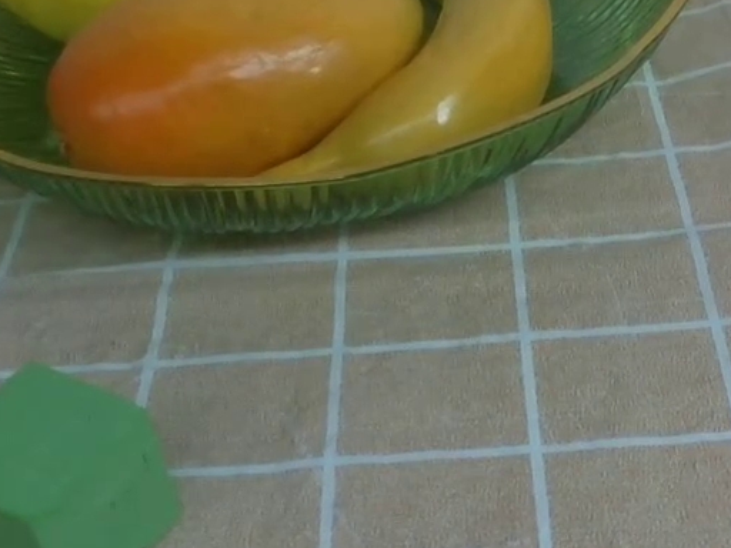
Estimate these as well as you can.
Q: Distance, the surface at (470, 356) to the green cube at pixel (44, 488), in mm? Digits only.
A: 110
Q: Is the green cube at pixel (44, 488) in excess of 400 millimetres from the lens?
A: no
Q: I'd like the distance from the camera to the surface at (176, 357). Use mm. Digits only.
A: 332
